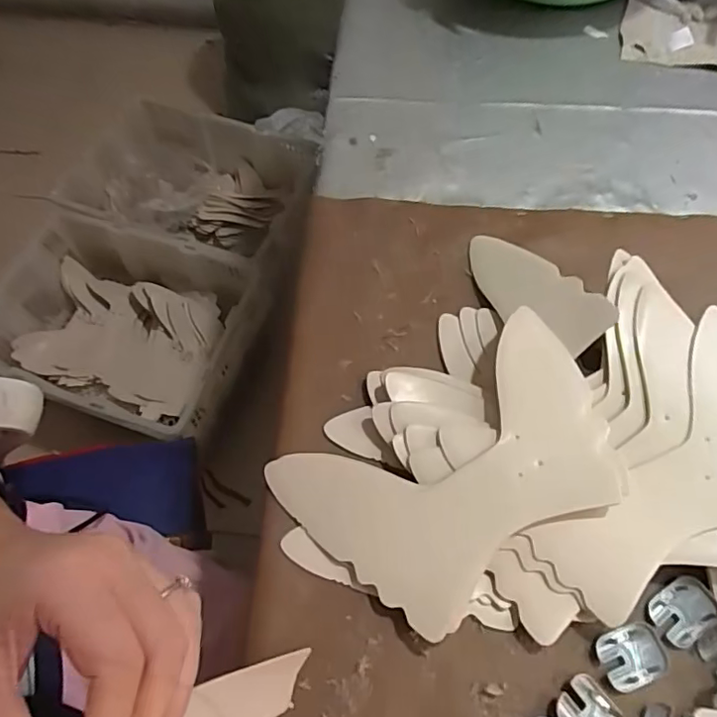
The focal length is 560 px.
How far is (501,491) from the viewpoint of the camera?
347 millimetres

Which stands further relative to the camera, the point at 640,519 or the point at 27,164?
the point at 27,164

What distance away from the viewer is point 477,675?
325mm

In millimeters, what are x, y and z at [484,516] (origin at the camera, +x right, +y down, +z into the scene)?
(78, 97, 343)

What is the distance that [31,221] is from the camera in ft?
4.818

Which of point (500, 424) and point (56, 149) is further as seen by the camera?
point (56, 149)

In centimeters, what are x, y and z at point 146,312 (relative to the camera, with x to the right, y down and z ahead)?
(-43.2, -9.4, 113.1)

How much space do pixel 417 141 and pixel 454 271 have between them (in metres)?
0.160

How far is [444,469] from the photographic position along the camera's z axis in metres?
0.358

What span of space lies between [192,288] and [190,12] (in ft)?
3.873

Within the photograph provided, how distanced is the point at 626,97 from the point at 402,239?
1.020 feet

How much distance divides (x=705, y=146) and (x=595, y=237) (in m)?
0.185

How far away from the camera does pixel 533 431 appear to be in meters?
0.361

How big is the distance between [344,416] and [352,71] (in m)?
0.399

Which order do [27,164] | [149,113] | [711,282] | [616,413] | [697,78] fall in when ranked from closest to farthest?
[616,413]
[711,282]
[697,78]
[149,113]
[27,164]

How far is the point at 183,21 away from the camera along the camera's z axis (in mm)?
1836

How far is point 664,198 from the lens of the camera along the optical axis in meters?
0.515

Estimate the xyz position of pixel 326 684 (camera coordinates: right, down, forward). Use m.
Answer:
(-0.019, 0.188, 0.320)

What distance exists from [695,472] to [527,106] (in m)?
0.408

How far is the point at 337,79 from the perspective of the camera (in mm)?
589

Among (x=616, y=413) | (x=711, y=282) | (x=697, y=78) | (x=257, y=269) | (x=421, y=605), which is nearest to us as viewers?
(x=421, y=605)

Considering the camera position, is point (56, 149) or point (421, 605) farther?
point (56, 149)

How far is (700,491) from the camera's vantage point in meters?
0.344
